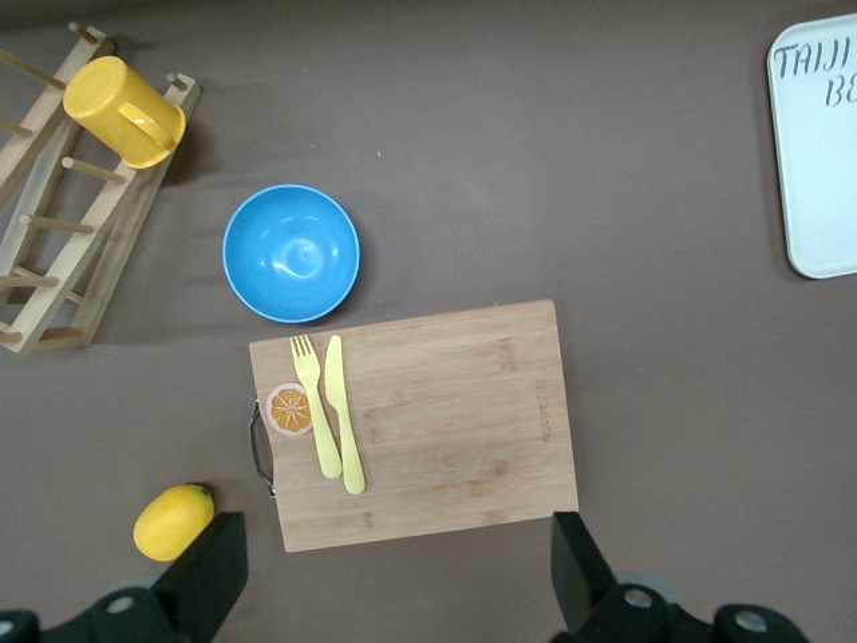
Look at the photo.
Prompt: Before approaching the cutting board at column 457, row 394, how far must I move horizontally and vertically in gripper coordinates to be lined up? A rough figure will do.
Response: Shift 4 centimeters to the right and 4 centimeters down.

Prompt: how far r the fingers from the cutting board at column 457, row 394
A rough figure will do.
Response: approx 40 centimeters

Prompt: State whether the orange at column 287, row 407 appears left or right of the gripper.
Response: Left, I think.

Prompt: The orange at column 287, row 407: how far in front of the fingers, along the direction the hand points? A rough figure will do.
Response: I'd say 39 centimeters.

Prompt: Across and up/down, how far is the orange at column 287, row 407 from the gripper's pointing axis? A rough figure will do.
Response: To line the gripper up with the orange at column 287, row 407 in its own frame, it should move 15 centimeters to the left and 6 centimeters down.

